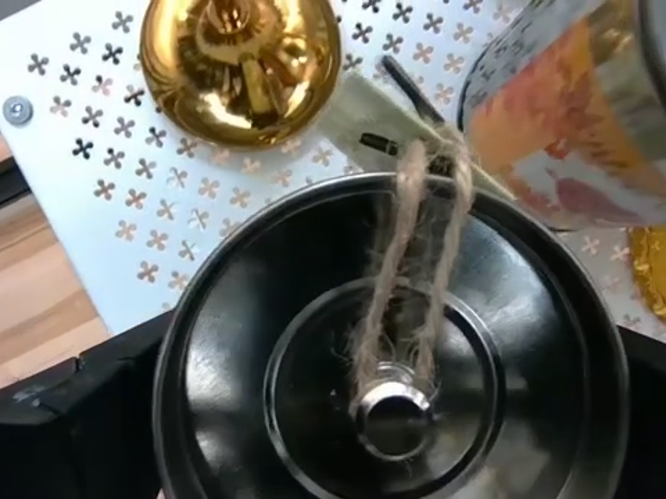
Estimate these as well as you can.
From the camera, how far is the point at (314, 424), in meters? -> 0.074
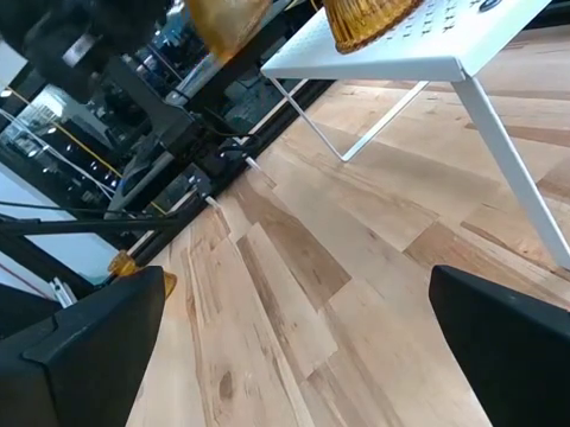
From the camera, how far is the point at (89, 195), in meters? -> 3.437
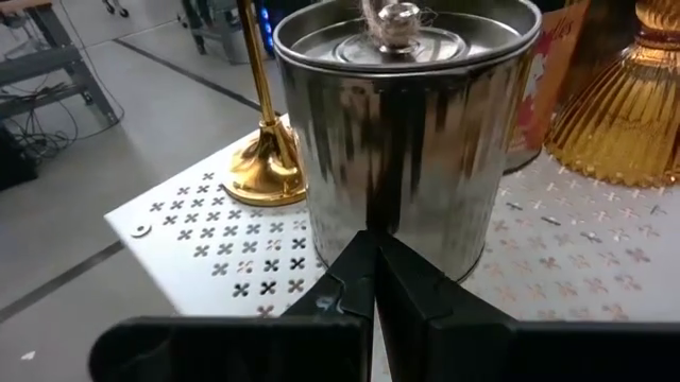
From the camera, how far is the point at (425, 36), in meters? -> 0.112
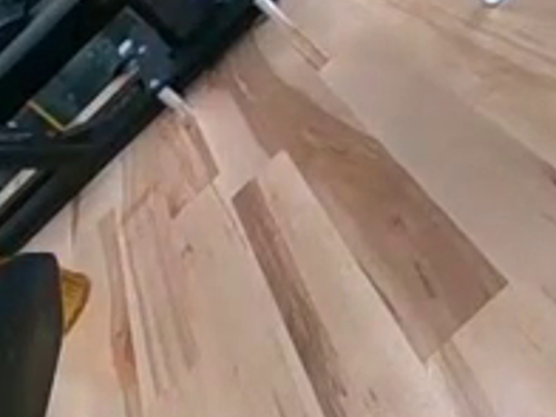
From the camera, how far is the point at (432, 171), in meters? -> 0.424
